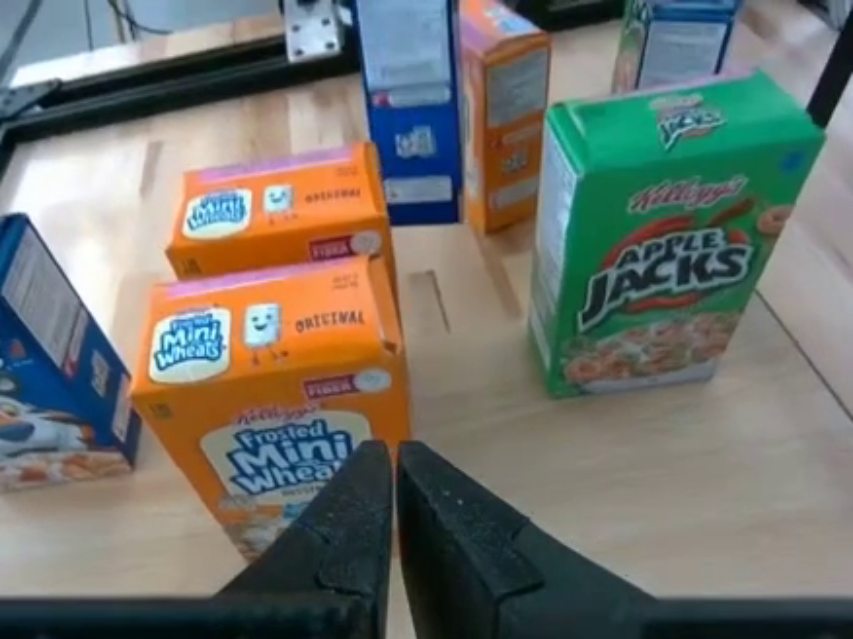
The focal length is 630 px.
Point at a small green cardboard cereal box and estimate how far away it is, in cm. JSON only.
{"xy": [676, 164], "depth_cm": 19.3}
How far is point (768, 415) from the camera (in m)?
0.260
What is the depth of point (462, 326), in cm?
37.6
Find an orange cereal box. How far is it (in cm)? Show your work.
Location: (287, 211)
Edges: (180, 211), (386, 211)
Apparent size = 386 - 180 = 206 px
Physical size ≈ 6.9 cm
Distance from the camera = focal length * physical size / apparent size = 630 * 6.9 / 206 = 21.1 cm
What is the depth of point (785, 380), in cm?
26.9
